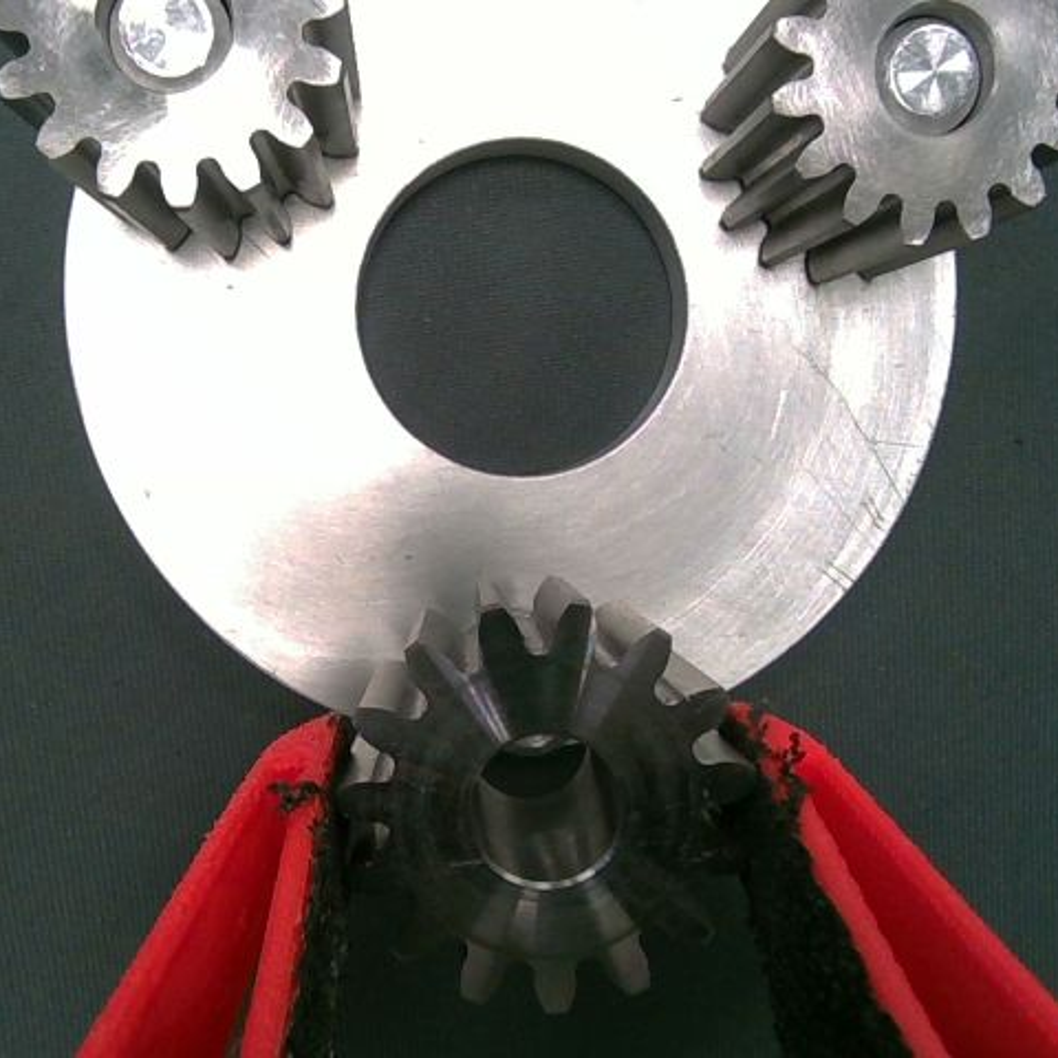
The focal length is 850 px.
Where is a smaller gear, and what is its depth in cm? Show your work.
Location: (602, 794)
Edges: (425, 614), (654, 925)
Size in the image = sqrt((654 - 425)^2 + (925 - 614)^2) = 386 px
Physical size: about 3.9 cm
Distance = focal length * physical size / size in the image = 850 * 3.9 / 386 = 8.6 cm
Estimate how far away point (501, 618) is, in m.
0.08
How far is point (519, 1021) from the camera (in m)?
0.15
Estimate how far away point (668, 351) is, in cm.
14.1
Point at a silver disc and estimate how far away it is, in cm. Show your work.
Location: (265, 474)
Edges: (75, 375), (953, 314)
Size in the image = sqrt((953 - 75)^2 + (375 - 314)^2) = 880 px
Physical size: about 14.1 cm
Distance = focal length * physical size / size in the image = 850 * 14.1 / 880 = 13.6 cm
